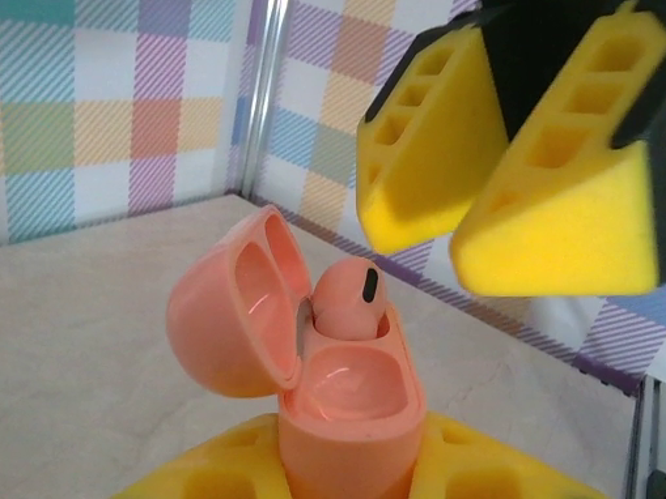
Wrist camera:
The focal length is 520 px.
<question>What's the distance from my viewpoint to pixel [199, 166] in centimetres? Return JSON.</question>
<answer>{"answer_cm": 88.9}</answer>
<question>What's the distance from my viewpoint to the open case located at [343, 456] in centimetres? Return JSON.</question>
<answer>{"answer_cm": 6.4}</answer>
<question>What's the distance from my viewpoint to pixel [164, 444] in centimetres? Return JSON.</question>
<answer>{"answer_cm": 42.1}</answer>
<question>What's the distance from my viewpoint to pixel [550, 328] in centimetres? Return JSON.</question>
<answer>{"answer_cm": 76.0}</answer>
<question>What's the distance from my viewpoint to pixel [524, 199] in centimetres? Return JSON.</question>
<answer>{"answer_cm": 9.4}</answer>
